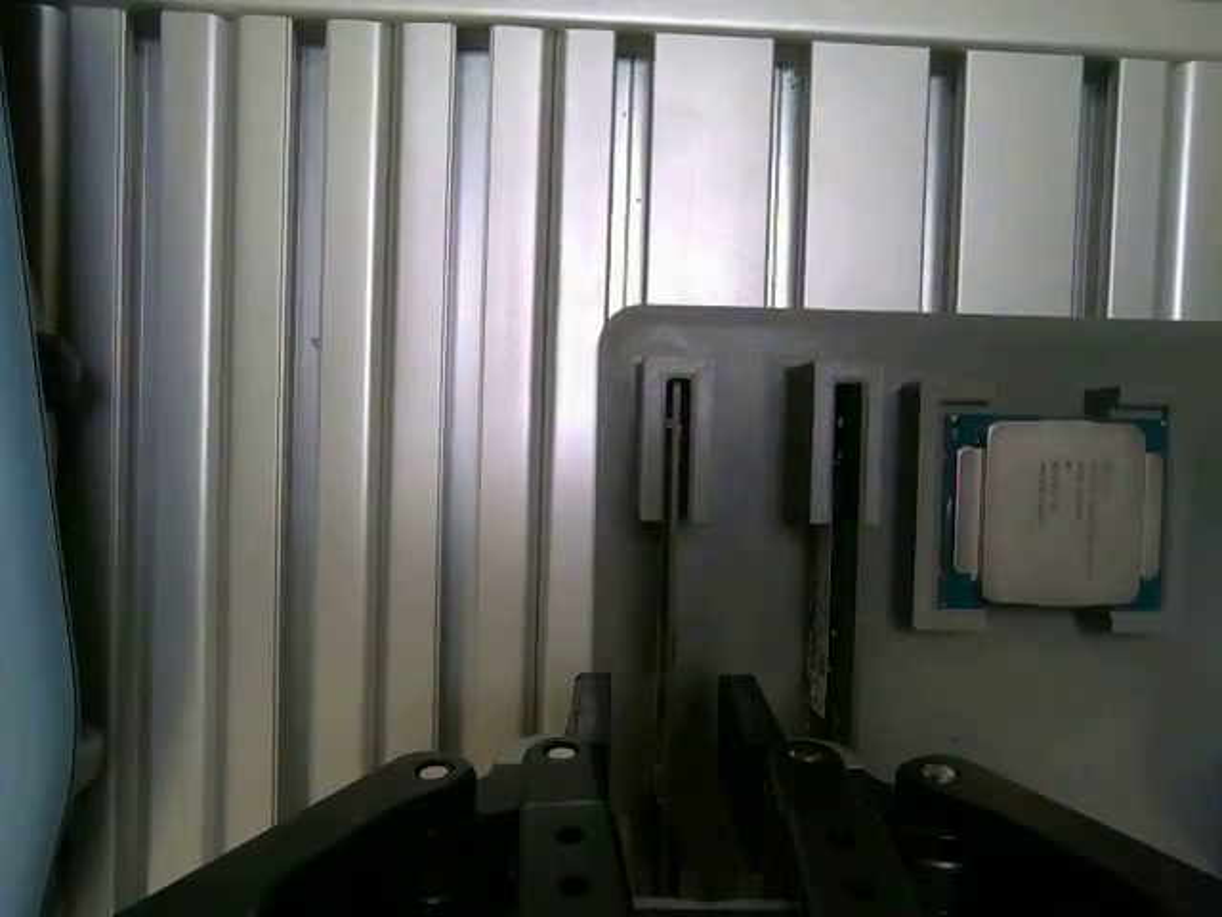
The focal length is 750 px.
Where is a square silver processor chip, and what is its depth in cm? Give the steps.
Position in the image: (1062, 478)
Edge pixels: (1059, 607), (1065, 421)
Size in pixels = sqrt((1065 - 1059)^2 + (607 - 421)^2) = 186 px
True size ≈ 4.3 cm
Depth = focal length * true size / size in pixels = 750 * 4.3 / 186 = 17.3 cm
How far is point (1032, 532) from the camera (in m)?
0.171
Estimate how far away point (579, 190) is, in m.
0.188
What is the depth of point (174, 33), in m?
0.183
